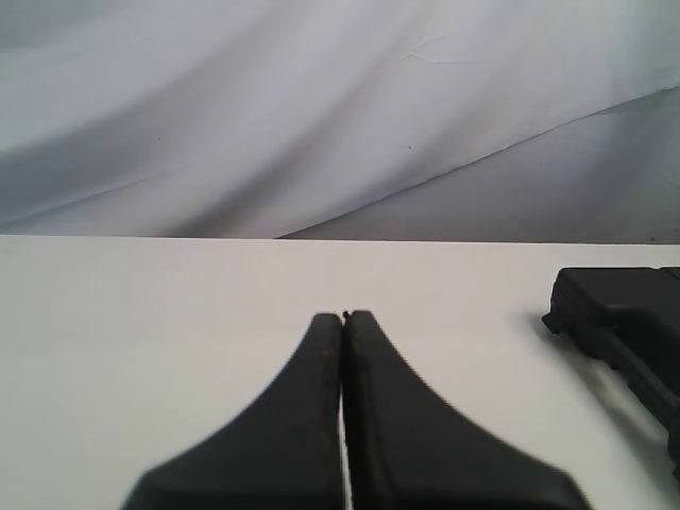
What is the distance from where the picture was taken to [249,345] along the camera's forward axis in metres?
0.491

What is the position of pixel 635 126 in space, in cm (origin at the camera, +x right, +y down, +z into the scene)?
(54.5, -19.1, 96.7)

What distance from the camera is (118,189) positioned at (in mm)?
898

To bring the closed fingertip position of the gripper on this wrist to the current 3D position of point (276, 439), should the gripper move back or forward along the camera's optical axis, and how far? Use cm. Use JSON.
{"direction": "back", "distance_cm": 5.4}

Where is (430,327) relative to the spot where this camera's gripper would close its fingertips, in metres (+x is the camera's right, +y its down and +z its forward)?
(0.092, 0.065, 0.408)

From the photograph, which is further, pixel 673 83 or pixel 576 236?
pixel 576 236

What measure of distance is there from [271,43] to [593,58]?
0.549 metres

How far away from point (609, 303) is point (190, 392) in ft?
1.218

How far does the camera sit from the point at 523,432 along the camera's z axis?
0.400 metres

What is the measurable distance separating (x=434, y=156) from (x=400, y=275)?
387mm

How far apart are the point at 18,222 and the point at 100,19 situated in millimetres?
367

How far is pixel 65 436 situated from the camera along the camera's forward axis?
1.269ft

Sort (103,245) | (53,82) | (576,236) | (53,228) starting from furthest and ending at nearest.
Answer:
(576,236) → (53,228) → (53,82) → (103,245)

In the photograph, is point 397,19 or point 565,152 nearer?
point 397,19

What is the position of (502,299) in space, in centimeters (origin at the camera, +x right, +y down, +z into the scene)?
(18.3, 7.6, 58.6)

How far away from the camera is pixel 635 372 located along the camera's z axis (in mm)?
416

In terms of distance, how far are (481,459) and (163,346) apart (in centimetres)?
46.8

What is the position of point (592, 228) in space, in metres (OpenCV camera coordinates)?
(0.512, -0.005, 1.061)

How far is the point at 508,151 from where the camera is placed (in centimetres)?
96.6

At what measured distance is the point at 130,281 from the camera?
0.600 meters

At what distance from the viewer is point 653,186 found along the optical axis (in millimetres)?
1025

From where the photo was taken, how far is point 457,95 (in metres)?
0.908

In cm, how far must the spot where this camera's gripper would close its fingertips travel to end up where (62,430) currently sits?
36.0

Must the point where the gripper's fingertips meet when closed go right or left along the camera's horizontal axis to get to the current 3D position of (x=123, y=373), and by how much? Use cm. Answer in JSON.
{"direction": "left", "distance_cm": 18.5}

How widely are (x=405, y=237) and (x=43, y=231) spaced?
65.0 cm

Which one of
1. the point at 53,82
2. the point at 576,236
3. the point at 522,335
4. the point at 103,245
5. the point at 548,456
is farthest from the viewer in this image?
the point at 576,236
